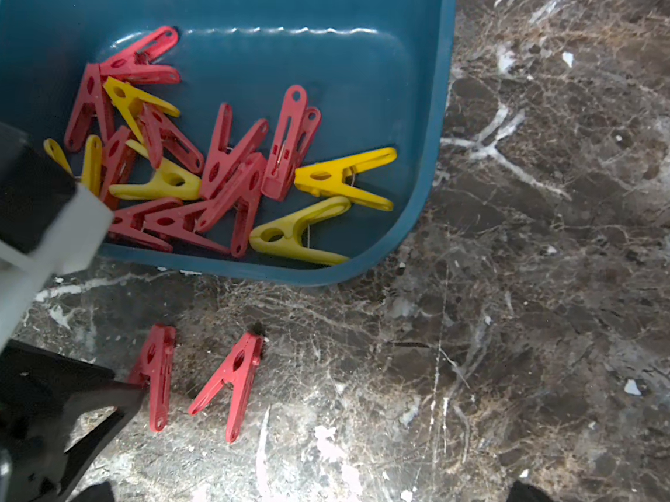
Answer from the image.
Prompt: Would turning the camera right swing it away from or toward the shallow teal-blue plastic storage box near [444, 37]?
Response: Toward

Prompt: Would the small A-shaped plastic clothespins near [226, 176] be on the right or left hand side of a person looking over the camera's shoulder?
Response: Left

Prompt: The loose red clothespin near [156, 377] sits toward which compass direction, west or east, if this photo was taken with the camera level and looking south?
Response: East

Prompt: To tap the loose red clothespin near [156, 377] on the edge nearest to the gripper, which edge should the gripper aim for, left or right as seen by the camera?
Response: Right

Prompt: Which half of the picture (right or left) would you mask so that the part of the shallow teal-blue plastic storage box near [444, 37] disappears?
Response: Right

